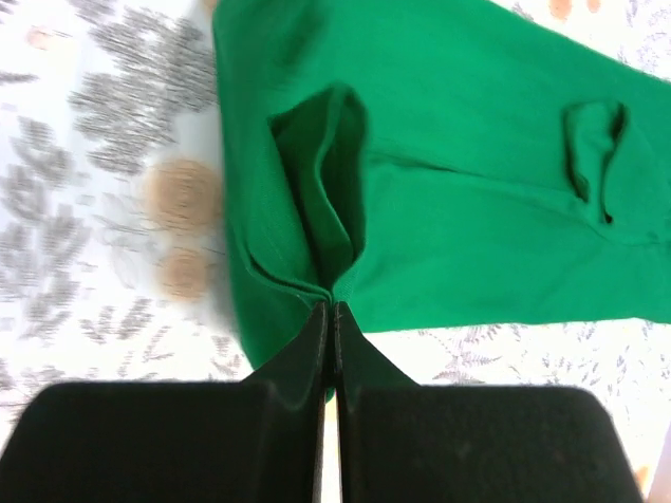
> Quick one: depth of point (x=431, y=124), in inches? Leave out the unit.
10.9
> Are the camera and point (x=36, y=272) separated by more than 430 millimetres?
No.
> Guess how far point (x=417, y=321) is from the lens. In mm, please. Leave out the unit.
299
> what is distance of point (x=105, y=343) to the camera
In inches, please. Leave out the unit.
8.6
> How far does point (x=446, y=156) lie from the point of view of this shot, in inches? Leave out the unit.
11.2
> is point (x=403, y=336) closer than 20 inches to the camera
Yes.
